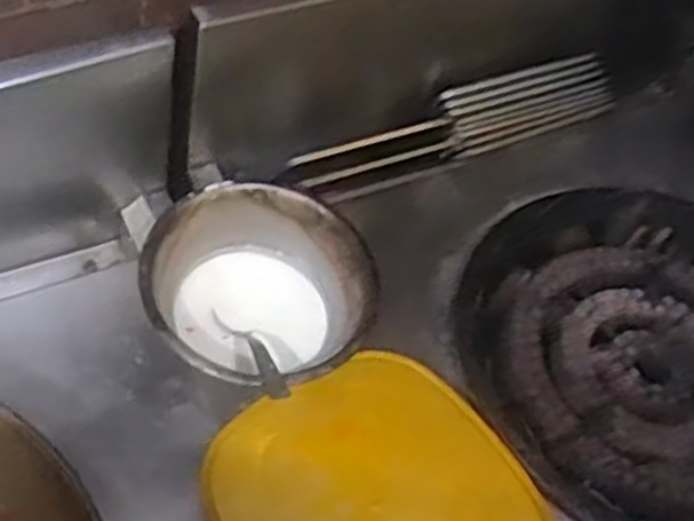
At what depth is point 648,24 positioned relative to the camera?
1.009 metres

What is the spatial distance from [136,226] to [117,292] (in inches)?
3.08

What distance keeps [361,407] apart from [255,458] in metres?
0.090

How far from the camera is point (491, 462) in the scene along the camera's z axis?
718mm

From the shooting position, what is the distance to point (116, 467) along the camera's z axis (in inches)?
26.78

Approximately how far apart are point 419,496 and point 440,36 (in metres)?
0.436

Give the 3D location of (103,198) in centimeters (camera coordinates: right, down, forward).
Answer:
(-22.2, -5.7, 80.8)

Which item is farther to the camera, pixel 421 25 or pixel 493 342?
pixel 421 25

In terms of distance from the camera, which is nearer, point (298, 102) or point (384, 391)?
point (384, 391)

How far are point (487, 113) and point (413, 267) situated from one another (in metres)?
0.155

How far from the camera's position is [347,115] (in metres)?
0.914

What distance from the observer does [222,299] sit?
2.388 ft

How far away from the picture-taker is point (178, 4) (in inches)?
28.81

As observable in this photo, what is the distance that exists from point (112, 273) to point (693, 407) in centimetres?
47.9

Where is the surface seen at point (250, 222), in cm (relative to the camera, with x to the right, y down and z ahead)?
(-7.9, -3.0, 73.5)

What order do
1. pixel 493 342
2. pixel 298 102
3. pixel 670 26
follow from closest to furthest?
pixel 493 342 < pixel 298 102 < pixel 670 26

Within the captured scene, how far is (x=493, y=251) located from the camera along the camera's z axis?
78.7 centimetres

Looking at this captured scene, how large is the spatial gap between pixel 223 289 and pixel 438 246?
9.29 inches

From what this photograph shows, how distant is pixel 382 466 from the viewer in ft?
2.247

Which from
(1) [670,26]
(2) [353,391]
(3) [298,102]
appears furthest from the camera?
(1) [670,26]

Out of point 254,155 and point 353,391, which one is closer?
point 353,391

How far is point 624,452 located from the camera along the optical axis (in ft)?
2.576

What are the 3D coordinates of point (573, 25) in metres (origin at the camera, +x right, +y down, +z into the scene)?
(0.208, -0.226, 0.957)
